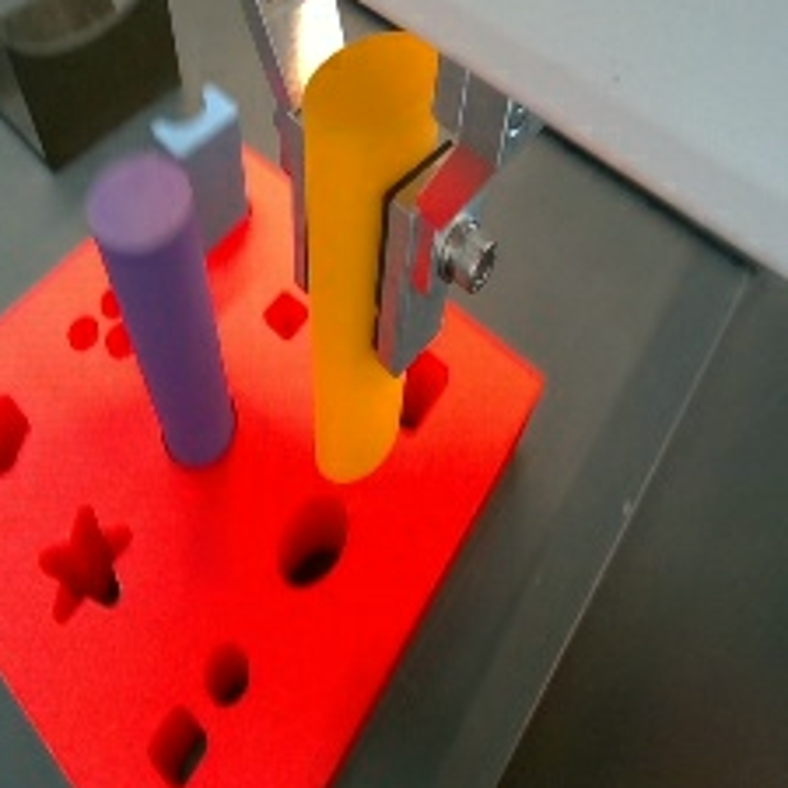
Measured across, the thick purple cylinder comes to 29 millimetres.
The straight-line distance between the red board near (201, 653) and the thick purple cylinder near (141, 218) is 124 millimetres.
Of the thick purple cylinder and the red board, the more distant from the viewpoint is the red board.
